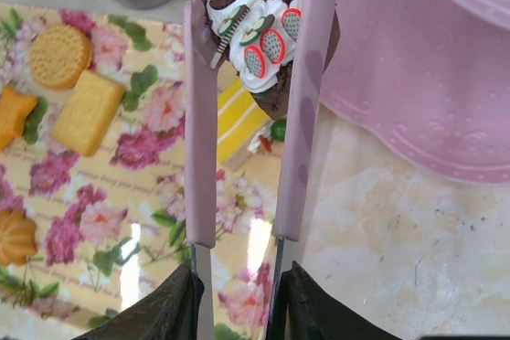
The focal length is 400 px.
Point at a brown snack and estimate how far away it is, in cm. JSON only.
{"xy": [61, 48], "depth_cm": 28.1}
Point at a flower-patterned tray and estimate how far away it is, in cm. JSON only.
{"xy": [101, 201], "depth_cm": 27.6}
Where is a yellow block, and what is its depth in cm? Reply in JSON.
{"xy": [241, 117], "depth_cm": 23.2}
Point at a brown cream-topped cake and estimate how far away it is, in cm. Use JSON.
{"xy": [252, 19], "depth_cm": 14.6}
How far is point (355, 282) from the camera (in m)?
0.241
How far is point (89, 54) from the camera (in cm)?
28.4
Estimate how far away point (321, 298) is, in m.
0.103
